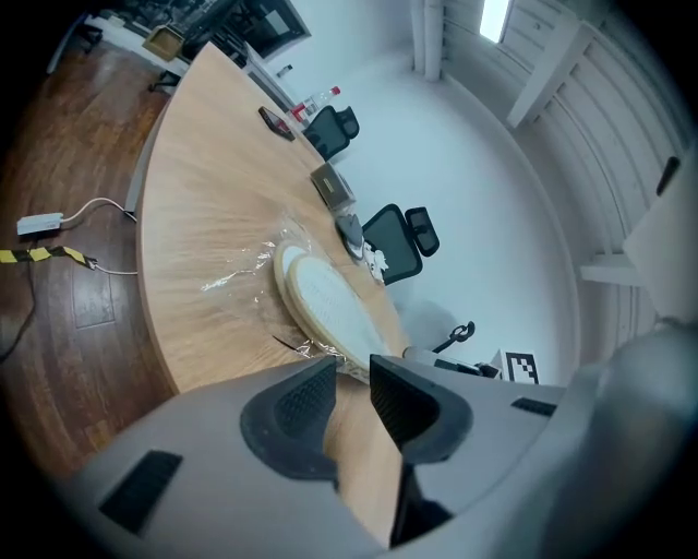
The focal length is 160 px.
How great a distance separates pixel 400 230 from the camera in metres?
1.06

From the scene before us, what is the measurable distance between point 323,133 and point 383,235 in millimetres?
1111

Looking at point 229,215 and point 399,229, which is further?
point 399,229

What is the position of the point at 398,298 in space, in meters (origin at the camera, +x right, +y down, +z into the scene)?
(0.467, 0.207, 1.573)

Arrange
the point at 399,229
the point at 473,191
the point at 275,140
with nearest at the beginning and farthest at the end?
the point at 275,140 < the point at 399,229 < the point at 473,191

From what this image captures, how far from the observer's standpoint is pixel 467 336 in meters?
1.22

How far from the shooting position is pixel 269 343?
0.11 metres

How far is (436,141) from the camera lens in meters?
1.32

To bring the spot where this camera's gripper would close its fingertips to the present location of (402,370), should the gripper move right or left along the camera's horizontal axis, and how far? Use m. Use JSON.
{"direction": "right", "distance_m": 0.020}

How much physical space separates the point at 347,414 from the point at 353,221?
455 millimetres

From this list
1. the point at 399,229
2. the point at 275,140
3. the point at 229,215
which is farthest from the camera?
the point at 399,229

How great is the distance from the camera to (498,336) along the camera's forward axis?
1332 millimetres

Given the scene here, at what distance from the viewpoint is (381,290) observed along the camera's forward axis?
0.65 metres

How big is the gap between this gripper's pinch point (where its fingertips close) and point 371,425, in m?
0.16

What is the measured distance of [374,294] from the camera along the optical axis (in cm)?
51.8

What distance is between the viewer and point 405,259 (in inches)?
44.38

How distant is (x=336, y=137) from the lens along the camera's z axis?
1.28 meters

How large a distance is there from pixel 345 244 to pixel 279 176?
9.12 inches

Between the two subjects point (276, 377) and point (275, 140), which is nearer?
point (276, 377)

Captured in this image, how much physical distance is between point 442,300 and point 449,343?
419 millimetres

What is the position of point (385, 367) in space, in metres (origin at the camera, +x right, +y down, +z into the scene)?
(0.019, 0.051, 0.085)

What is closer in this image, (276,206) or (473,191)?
(276,206)

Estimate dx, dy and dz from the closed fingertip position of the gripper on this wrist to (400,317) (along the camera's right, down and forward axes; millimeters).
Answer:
(489, 343, 1473)

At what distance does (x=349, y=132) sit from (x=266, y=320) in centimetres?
185.0

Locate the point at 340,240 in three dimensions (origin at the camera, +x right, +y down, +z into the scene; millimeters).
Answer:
(-27, -96, 424)

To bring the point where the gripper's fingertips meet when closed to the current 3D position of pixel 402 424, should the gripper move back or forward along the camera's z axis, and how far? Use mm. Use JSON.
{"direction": "back", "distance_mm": 43}

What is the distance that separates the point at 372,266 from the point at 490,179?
172.9 cm
